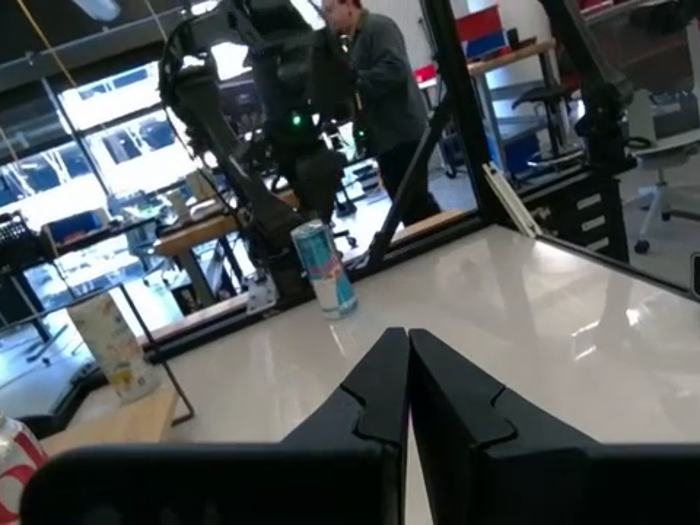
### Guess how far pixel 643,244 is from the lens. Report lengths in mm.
around 2308 mm

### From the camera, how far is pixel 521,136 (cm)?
around 367.2 cm

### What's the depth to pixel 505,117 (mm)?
around 3937 mm

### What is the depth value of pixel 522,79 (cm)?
around 386.5 cm

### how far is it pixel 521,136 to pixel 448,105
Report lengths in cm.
around 323.5 cm

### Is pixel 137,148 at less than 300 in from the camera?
yes

